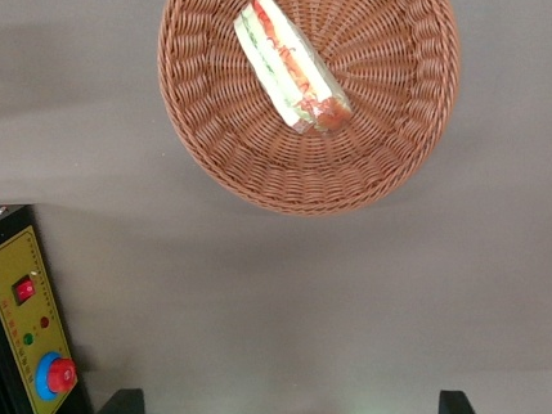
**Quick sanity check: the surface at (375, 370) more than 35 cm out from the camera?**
yep

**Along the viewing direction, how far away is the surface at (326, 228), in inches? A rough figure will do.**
24

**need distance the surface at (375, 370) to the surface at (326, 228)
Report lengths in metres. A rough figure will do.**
0.22

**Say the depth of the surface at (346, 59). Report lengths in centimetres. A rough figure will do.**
52

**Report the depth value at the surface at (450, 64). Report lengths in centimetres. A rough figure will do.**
47

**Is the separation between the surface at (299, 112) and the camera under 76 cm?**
yep

